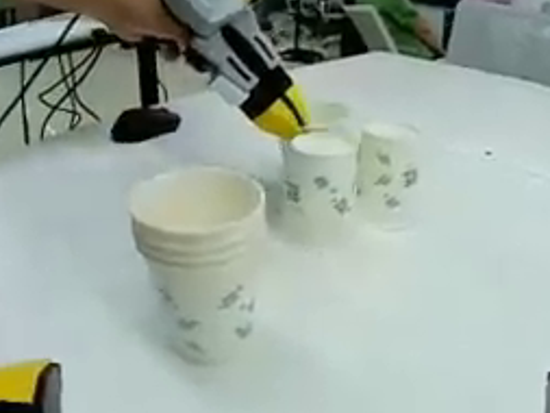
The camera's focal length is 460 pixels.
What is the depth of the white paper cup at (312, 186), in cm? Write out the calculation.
Actual span ≈ 5.7 cm
Endpoints: (282, 185), (352, 188)
Span in the image = sqrt((352 - 282)^2 + (188 - 185)^2) = 70 px
Depth = focal length * actual span / span in the image = 460 * 5.7 / 70 = 37.5 cm
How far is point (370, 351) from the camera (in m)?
0.27
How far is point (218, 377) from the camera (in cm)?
24.9
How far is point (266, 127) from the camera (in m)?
0.40
